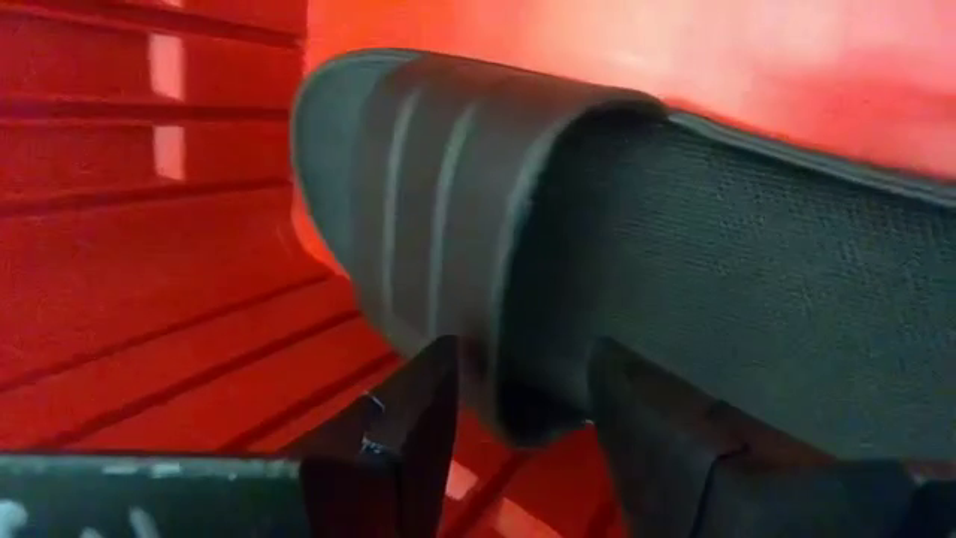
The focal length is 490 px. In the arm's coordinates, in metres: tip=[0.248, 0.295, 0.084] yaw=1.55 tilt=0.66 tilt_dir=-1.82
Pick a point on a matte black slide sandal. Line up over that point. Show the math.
Matte black slide sandal: at (628, 256)
Where the gripper would land: (581, 326)
Offset right in the picture: about 0.009 m
Offset up in the picture: about 0.020 m
Picture right, in the arm's axes = (cos(yaw), sin(yaw)) = (cos(1.55), sin(1.55)) = (0.021, 1.000)
Picture up, in the arm's axes = (-sin(yaw), cos(yaw)) = (-1.000, 0.021)
Move = offset right * picture right + offset up * picture up = 0.009 * (0.021, 1.000) + 0.020 * (-1.000, 0.021) = (-0.020, 0.009) m
New position = tip + move = (0.248, 0.295) + (-0.020, 0.009) = (0.228, 0.304) m
Distance to move = sqrt((-0.020)^2 + 0.009^2) = 0.022 m
Lined up before moving (within 0.02 m)? 0.022 >= 0.02, so no
